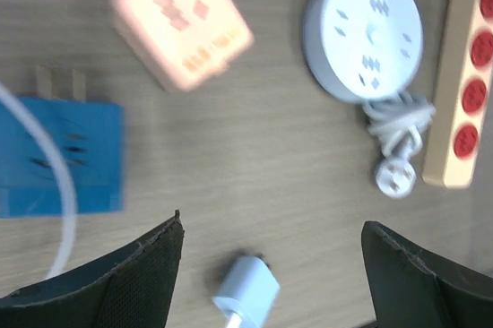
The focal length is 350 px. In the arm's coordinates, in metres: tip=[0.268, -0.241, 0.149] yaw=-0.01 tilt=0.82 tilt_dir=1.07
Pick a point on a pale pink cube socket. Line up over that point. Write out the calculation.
Pale pink cube socket: at (180, 27)
Where the gripper would land: (194, 181)
Offset right in the image ≈ -0.020 m
Offset up in the image ≈ 0.095 m
Image right, in the arm's axes = (cos(yaw), sin(yaw)) = (cos(-0.01), sin(-0.01)) = (1.000, -0.010)
Image up, in the arm's axes = (-sin(yaw), cos(yaw)) = (0.010, 1.000)
Move = offset right * image right + offset up * image up = -0.020 * (1.000, -0.010) + 0.095 * (0.010, 1.000) = (-0.019, 0.095) m
Goal = tip + move = (0.268, -0.241) + (-0.019, 0.095) = (0.249, -0.146) m
Length of the move = sqrt((-0.019)^2 + 0.095^2) = 0.097 m
Lined up already (within 0.02 m)? 0.097 >= 0.02, so no
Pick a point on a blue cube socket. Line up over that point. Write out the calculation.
Blue cube socket: at (97, 171)
Where the gripper would land: (194, 181)
Offset right in the image ≈ -0.065 m
Offset up in the image ≈ 0.018 m
Image right, in the arm's axes = (cos(yaw), sin(yaw)) = (cos(-0.01), sin(-0.01)) = (1.000, -0.010)
Image up, in the arm's axes = (-sin(yaw), cos(yaw)) = (0.010, 1.000)
Move = offset right * image right + offset up * image up = -0.065 * (1.000, -0.010) + 0.018 * (0.010, 1.000) = (-0.065, 0.019) m
Goal = tip + move = (0.268, -0.241) + (-0.065, 0.019) = (0.203, -0.222) m
Length of the move = sqrt((-0.065)^2 + 0.019^2) = 0.068 m
Lined up already (within 0.02 m)? 0.068 >= 0.02, so no
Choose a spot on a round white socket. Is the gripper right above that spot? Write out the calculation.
Round white socket: at (362, 30)
Where the gripper would land: (194, 181)
Offset right in the image ≈ 0.125 m
Offset up in the image ≈ 0.115 m
Image right, in the arm's axes = (cos(yaw), sin(yaw)) = (cos(-0.01), sin(-0.01)) = (1.000, -0.010)
Image up, in the arm's axes = (-sin(yaw), cos(yaw)) = (0.010, 1.000)
Move = offset right * image right + offset up * image up = 0.125 * (1.000, -0.010) + 0.115 * (0.010, 1.000) = (0.126, 0.114) m
Goal = tip + move = (0.268, -0.241) + (0.126, 0.114) = (0.394, -0.127) m
Length of the move = sqrt(0.126^2 + 0.114^2) = 0.170 m
Lined up (within 0.02 m)? 0.170 >= 0.02, so no
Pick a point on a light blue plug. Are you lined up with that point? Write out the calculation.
Light blue plug: at (246, 291)
Where the gripper would land: (194, 181)
Offset right in the image ≈ 0.027 m
Offset up in the image ≈ -0.081 m
Image right, in the arm's axes = (cos(yaw), sin(yaw)) = (cos(-0.01), sin(-0.01)) = (1.000, -0.010)
Image up, in the arm's axes = (-sin(yaw), cos(yaw)) = (0.010, 1.000)
Move = offset right * image right + offset up * image up = 0.027 * (1.000, -0.010) + (-0.081) * (0.010, 1.000) = (0.026, -0.081) m
Goal = tip + move = (0.268, -0.241) + (0.026, -0.081) = (0.294, -0.322) m
Length of the move = sqrt(0.026^2 + (-0.081)^2) = 0.085 m
Lined up (within 0.02 m)? 0.085 >= 0.02, so no
